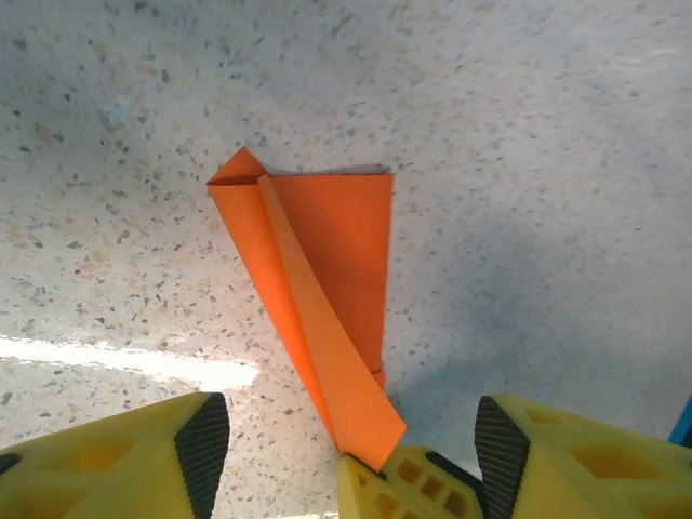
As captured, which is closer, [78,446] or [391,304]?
[78,446]

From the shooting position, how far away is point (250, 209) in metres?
0.150

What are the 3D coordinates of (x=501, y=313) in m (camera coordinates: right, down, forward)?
(0.093, 0.033, 0.253)

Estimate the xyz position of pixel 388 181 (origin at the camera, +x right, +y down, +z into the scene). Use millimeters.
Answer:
(18, -33, 179)

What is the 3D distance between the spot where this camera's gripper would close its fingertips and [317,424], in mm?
121

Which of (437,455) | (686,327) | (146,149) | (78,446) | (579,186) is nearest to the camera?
(78,446)

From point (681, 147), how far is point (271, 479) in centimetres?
35.4

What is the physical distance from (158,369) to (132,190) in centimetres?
6.6

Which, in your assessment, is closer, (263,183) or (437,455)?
(263,183)

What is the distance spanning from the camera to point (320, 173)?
164mm

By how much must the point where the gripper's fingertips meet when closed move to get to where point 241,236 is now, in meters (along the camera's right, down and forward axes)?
(-0.039, -0.043, 0.061)

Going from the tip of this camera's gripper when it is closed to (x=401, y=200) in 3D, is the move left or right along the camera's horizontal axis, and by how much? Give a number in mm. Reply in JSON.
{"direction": "right", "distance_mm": 24}

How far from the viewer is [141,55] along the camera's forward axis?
0.123 metres

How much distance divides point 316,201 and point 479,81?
0.317 feet

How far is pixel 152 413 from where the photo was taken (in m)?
0.078

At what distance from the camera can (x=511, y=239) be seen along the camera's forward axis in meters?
0.237

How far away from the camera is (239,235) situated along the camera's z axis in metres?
0.154

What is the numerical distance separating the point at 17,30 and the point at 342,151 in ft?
0.338

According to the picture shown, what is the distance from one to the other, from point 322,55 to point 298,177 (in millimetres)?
44

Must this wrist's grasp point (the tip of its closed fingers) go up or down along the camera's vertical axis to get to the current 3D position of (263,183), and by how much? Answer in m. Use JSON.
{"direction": "up", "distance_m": 0.061}

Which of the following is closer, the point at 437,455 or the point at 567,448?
the point at 567,448

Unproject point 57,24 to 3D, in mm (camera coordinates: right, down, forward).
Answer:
(-77, -63, 112)

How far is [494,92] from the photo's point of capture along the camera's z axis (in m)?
0.197

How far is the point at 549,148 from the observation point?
0.230m

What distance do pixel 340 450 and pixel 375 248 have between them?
0.326 feet

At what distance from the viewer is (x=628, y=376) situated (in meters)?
0.387

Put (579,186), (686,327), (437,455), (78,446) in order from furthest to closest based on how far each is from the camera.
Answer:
(686,327), (579,186), (437,455), (78,446)
